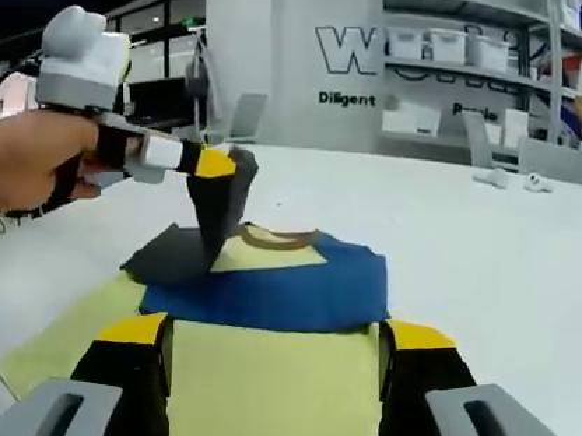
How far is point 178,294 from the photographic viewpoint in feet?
1.093

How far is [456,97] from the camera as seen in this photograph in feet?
7.323

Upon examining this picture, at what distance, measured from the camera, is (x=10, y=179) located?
4.72 inches

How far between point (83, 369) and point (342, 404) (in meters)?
0.213

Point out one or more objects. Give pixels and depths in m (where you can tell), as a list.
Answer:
- garment (259,319): 0.308 m
- dark sleeve (183,252): 0.420 m
- white counter (526,256)

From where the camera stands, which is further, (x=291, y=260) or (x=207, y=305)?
(x=291, y=260)

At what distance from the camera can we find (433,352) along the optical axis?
0.080m

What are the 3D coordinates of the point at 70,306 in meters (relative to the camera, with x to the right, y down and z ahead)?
(-0.265, 0.119, 0.280)

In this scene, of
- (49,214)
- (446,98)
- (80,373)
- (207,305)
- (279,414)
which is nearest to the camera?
(80,373)

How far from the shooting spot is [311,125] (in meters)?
2.731

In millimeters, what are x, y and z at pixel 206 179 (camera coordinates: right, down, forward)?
(-76, -34, 258)

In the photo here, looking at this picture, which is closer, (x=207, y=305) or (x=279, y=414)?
(x=279, y=414)

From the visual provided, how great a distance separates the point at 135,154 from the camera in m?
0.188

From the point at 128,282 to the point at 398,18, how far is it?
2.794 meters

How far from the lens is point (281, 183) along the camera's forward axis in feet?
2.458

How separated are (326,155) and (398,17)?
203.3 cm

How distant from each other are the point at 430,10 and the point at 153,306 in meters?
2.752

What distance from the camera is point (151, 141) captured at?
18.6 centimetres
